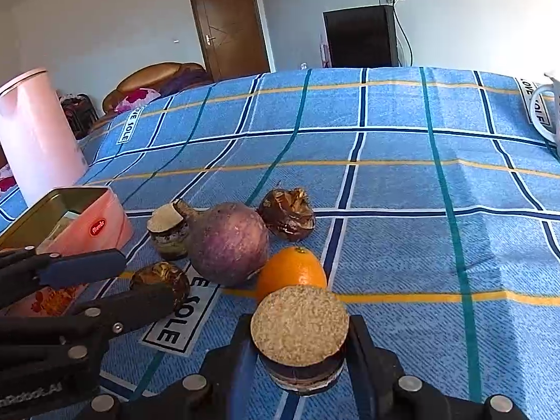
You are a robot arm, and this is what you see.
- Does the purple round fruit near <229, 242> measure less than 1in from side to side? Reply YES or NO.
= NO
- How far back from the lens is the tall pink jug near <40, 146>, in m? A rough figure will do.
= 0.34
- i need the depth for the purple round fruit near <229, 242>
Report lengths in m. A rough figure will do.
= 0.16
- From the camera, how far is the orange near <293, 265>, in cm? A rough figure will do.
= 14
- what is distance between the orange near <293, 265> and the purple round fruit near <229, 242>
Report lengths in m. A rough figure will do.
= 0.04
